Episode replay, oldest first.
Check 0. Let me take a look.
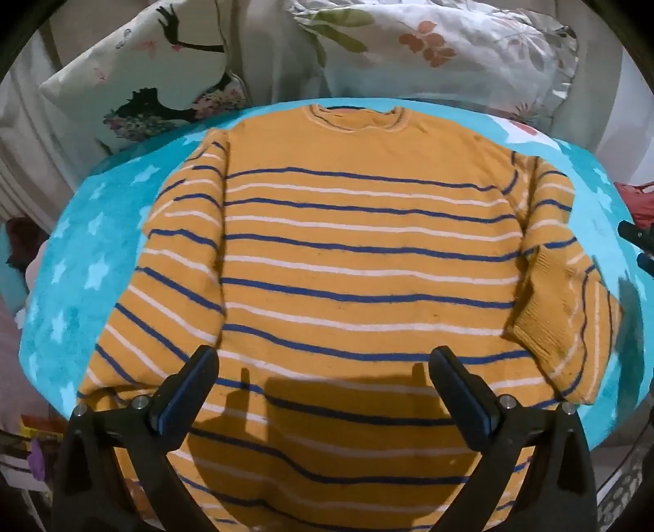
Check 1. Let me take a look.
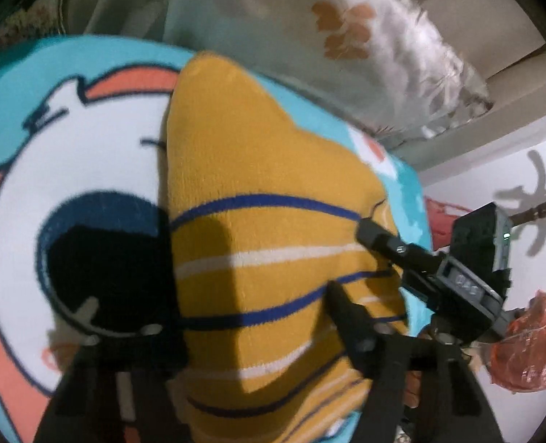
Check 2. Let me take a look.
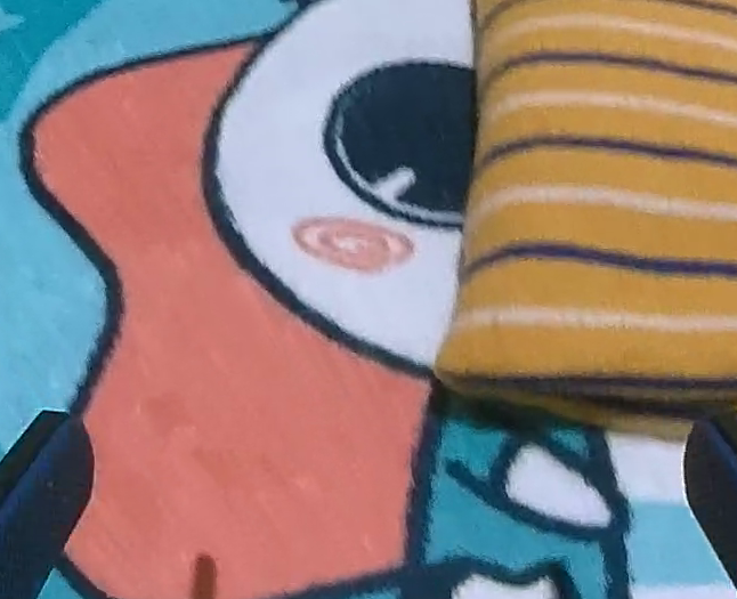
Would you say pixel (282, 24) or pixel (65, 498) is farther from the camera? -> Pixel (282, 24)
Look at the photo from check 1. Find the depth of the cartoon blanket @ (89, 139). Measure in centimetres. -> 9.8 centimetres
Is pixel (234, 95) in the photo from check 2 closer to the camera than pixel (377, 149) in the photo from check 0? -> No
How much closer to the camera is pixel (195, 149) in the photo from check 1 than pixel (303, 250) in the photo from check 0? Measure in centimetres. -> 9.1 centimetres
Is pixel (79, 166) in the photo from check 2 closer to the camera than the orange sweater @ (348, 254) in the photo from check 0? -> No
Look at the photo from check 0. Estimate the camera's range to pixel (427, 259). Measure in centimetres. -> 17.9 centimetres
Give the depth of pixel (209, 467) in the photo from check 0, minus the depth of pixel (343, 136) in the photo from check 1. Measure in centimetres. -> -16.2 centimetres
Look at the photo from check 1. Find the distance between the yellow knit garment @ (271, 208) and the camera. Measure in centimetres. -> 9.6 centimetres
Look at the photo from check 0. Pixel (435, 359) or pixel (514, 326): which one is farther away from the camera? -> Pixel (514, 326)
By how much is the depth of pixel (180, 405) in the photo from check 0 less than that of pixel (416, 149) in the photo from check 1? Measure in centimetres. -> 31.9 centimetres
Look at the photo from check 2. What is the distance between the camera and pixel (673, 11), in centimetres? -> 25.4 centimetres
